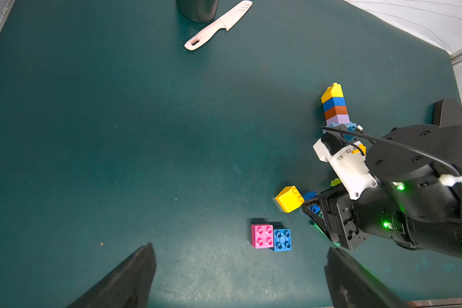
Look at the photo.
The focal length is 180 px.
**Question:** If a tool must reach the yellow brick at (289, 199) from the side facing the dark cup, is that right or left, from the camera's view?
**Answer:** Left.

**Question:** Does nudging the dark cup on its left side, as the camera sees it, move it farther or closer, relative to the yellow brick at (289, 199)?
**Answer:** Closer.

